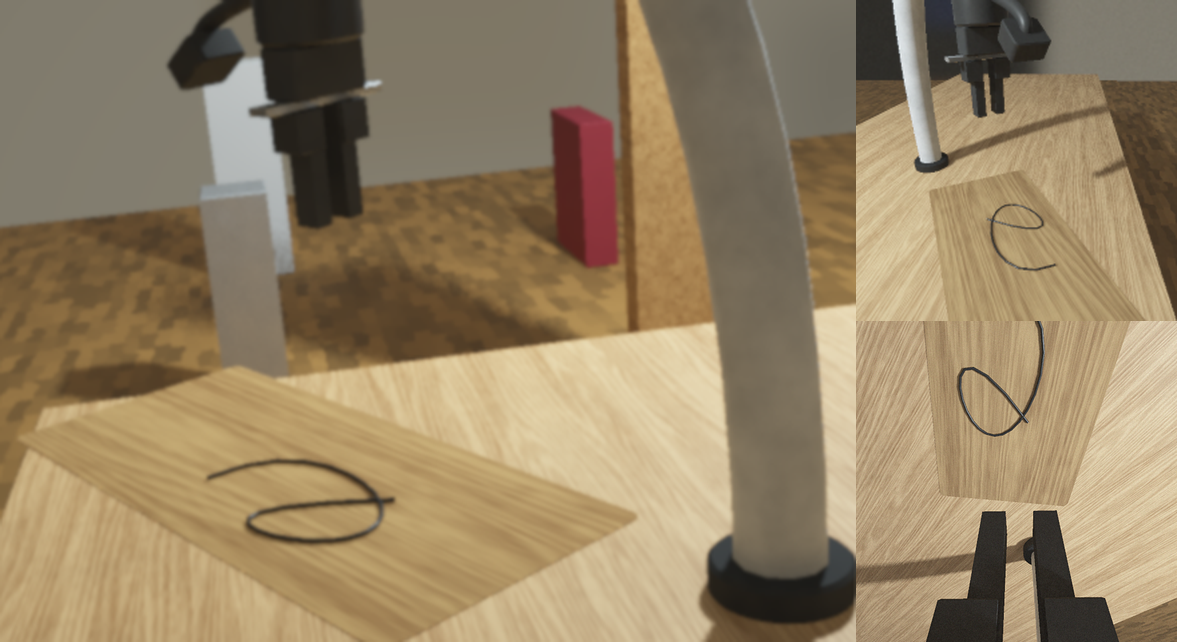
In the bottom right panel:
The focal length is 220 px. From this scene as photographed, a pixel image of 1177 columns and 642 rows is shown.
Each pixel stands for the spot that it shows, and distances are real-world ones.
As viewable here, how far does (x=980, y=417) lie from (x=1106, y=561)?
1.440 feet

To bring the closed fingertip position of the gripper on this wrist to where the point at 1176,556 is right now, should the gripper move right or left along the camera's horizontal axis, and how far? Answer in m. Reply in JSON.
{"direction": "right", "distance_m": 0.370}

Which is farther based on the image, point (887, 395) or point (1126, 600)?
point (1126, 600)

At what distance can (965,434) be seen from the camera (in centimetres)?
33.3

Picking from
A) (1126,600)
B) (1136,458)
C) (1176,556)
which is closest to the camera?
(1136,458)

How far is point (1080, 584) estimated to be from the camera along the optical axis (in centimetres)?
58.3

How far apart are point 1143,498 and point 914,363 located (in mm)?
429

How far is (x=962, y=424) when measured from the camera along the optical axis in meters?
0.325

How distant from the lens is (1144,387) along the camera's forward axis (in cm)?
29.9

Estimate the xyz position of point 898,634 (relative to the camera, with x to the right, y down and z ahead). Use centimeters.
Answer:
(-39.8, 51.8, 75.2)

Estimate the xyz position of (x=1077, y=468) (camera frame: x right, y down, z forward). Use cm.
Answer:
(10.2, -2.2, 37.2)

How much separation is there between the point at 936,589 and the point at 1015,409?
20.45 inches

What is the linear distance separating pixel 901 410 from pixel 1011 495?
21.7 cm

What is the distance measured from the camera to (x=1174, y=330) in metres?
0.262

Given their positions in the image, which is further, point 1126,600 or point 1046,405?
point 1126,600

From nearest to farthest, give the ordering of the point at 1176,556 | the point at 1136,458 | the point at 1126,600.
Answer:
the point at 1136,458
the point at 1176,556
the point at 1126,600

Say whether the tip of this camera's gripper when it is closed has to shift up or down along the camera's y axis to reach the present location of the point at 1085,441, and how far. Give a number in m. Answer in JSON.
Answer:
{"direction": "up", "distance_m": 0.087}

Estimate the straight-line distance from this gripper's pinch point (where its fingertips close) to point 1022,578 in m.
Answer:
0.479

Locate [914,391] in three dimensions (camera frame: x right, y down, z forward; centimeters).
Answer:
(-13.7, -12.1, 29.7)

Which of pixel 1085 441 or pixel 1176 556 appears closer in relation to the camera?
pixel 1085 441

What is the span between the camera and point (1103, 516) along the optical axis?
0.438 m

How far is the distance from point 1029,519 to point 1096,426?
8.35 inches

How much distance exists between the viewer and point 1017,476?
14.91 inches

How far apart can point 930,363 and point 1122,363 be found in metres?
0.242

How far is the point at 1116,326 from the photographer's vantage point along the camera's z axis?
258mm

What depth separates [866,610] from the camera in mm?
651

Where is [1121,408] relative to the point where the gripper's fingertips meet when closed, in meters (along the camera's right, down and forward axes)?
(0.146, -0.129, 0.176)
